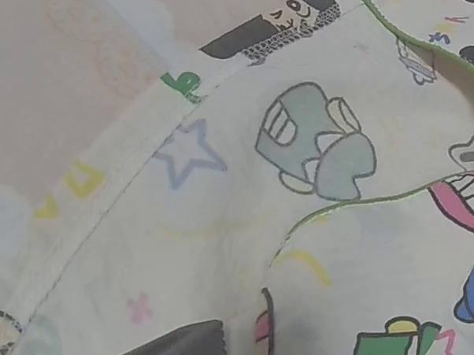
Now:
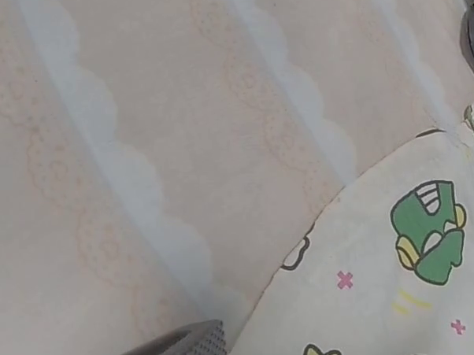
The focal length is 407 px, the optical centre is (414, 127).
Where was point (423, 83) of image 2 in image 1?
out of view
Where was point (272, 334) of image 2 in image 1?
[46, 237]
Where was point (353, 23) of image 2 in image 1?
out of view
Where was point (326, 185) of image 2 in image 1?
[128, 55]
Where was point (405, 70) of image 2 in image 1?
out of view
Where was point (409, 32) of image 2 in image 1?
out of view
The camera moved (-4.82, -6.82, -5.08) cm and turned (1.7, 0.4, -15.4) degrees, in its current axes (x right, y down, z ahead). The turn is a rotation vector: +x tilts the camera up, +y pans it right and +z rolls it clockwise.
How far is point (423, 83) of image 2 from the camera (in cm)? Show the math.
In image 1: out of view, so can't triangulate
Depth ≈ 22.4 cm
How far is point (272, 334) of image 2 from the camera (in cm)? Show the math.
In image 1: (46, 237)
Lens distortion: too large to triangulate
Depth ≈ 12.9 cm
